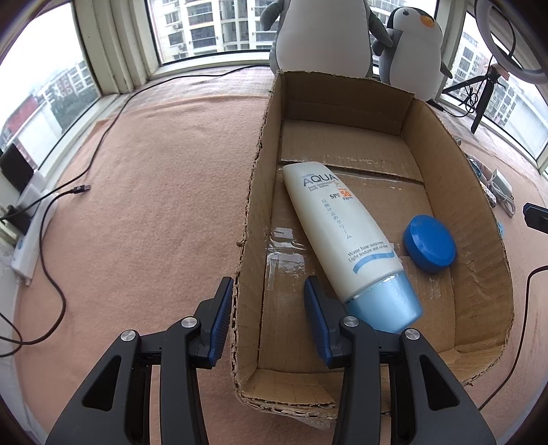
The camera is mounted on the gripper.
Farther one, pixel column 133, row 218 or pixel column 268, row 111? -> pixel column 133, row 218
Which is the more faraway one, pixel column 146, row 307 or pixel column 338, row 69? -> pixel column 338, row 69
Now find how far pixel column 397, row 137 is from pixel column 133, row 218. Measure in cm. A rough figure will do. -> 30
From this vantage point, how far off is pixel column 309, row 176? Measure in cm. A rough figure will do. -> 15
